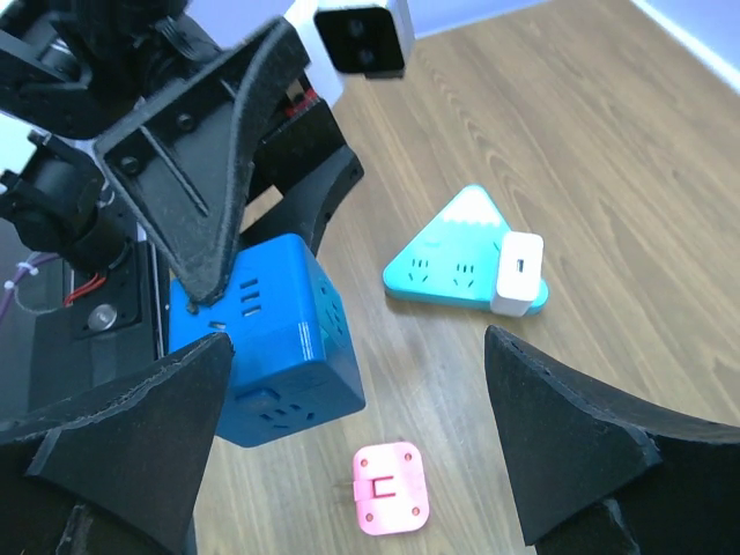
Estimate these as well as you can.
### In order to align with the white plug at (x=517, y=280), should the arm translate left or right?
Easy: right.

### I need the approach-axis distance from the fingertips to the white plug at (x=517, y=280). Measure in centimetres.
Estimated 14.6 centimetres.

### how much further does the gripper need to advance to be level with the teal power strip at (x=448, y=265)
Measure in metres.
Roughly 0.202 metres ahead of the tips.

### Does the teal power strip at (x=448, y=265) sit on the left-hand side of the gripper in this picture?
no

